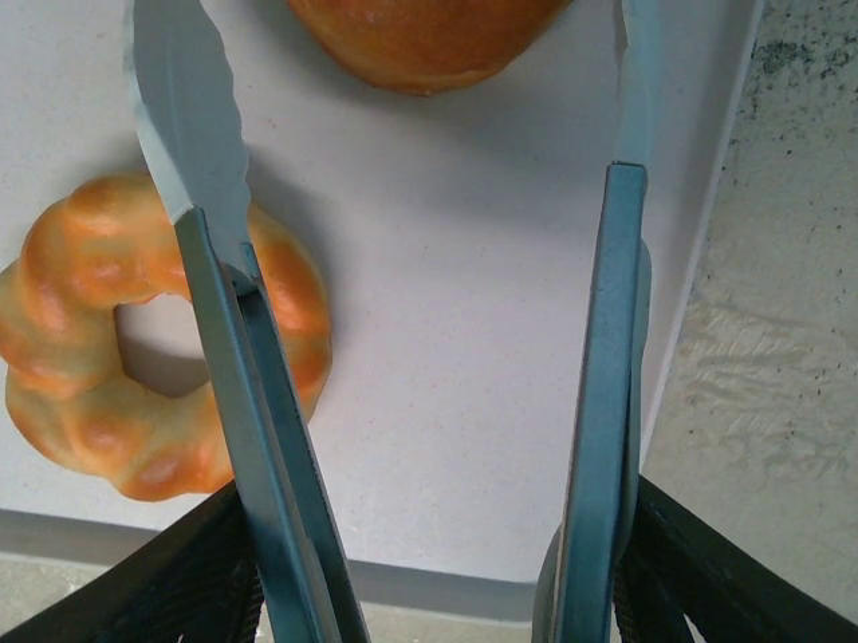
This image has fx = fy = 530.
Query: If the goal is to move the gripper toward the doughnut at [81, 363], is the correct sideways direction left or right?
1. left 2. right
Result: 1
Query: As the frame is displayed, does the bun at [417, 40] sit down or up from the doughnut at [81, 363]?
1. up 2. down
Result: 1
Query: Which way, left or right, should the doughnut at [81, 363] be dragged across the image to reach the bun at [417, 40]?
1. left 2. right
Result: 2
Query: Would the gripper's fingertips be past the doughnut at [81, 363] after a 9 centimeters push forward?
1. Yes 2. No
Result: 1
